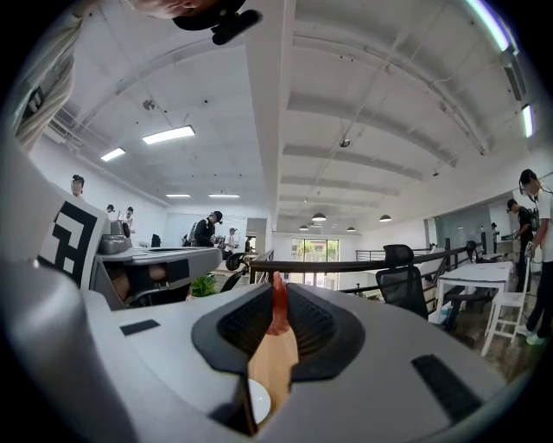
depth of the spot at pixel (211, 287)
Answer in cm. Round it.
59 centimetres
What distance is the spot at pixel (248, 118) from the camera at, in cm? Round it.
236 centimetres
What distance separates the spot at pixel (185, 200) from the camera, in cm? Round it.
555 centimetres
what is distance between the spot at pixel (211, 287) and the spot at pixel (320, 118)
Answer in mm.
3217 millimetres
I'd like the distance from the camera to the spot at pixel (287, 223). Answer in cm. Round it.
712 centimetres
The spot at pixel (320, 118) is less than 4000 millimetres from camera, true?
yes
